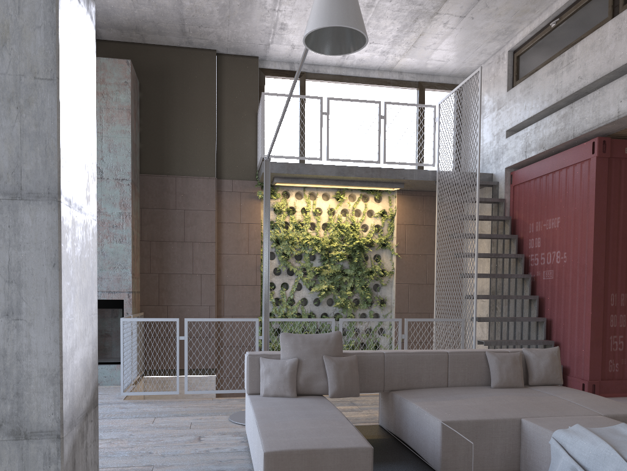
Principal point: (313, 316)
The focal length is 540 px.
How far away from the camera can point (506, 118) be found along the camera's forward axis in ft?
26.7

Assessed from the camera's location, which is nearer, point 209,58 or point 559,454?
point 559,454

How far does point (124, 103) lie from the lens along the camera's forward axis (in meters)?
7.45

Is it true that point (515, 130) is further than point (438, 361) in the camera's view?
Yes

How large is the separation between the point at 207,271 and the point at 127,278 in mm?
1359

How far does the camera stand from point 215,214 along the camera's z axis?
852 centimetres

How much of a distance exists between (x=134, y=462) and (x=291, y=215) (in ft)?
18.5

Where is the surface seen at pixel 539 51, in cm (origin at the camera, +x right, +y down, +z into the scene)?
(314, -368, 746)

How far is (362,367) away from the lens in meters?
4.85

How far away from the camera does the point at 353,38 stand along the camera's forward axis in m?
3.60

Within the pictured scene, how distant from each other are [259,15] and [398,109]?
2952mm

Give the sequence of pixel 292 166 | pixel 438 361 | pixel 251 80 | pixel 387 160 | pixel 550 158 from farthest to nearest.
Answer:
1. pixel 387 160
2. pixel 251 80
3. pixel 292 166
4. pixel 550 158
5. pixel 438 361

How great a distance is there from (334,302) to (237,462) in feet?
17.3

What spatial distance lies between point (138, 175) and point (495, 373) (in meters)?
6.05

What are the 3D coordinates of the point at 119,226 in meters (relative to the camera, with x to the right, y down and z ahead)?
(-2.72, -1.26, 7.51)

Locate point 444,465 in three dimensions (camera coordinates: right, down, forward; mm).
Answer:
(926, 1052, 3805)

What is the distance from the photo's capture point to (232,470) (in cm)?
402

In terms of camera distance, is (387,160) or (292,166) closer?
(292,166)

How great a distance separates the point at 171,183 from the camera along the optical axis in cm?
837

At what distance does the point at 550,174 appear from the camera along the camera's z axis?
23.8ft

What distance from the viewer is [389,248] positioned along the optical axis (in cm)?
928

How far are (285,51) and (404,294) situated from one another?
4.35 meters

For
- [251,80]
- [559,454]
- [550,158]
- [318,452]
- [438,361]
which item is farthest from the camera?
[251,80]
